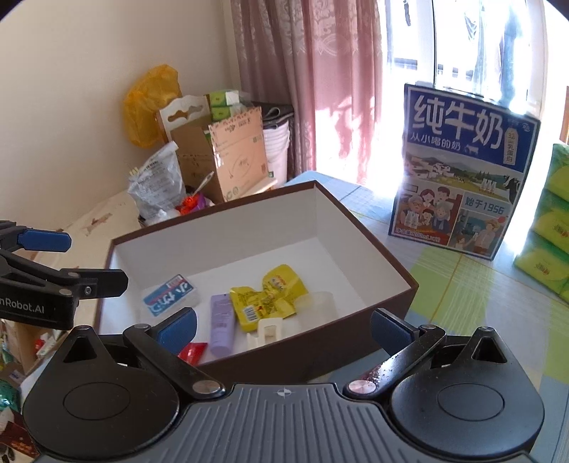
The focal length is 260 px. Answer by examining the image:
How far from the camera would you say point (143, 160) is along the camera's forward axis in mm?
1481

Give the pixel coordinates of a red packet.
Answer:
(191, 350)

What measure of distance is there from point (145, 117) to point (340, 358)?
4.834 ft

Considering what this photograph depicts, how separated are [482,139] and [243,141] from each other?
1.10 meters

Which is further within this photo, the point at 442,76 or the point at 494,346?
the point at 442,76

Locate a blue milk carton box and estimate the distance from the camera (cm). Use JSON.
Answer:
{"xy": [462, 171], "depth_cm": 33.4}

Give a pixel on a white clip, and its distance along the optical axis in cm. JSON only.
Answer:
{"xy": [267, 331], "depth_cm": 32.1}

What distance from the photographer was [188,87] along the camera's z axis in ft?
4.91

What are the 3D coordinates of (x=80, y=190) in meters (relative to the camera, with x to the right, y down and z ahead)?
(-1.226, -0.341, 1.233)

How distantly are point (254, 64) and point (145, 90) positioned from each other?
79.5cm

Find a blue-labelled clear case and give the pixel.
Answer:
(171, 295)

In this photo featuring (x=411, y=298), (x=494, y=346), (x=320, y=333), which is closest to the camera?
(x=494, y=346)

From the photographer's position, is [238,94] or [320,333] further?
[238,94]

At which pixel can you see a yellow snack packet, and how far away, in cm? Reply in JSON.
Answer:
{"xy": [267, 297], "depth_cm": 37.2}

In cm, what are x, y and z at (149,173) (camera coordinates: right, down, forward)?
(-57.6, -31.0, 100.8)

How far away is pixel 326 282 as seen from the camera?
405mm

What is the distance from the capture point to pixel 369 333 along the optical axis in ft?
0.86

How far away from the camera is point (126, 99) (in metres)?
1.12

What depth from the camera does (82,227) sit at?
3.856ft

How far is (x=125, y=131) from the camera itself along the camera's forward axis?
131.0 cm

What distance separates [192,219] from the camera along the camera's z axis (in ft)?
1.25

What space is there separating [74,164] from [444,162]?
1.71 m

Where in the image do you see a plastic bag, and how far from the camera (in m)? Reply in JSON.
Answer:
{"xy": [157, 192], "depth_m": 1.063}
